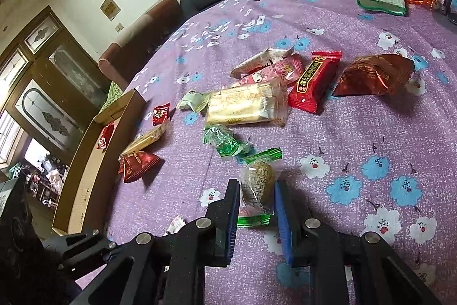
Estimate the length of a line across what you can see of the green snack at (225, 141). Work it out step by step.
Actual size ≈ 2.0 cm
Edge pixels: (218, 152), (231, 133)
Size in pixels = √((231 - 218)² + (152 - 133)²) = 23 px
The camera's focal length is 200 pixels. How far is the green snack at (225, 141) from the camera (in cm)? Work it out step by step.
Distance from the camera = focal length · actual size / size in pixels = 200 · 2.0 / 23 = 17.4 cm
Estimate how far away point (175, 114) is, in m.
0.261
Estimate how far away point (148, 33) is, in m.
1.289
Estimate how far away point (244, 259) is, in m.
0.113
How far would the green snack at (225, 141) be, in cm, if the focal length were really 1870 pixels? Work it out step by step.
Distance from the camera = focal length · actual size / size in pixels = 1870 · 2.0 / 23 = 162.6 cm
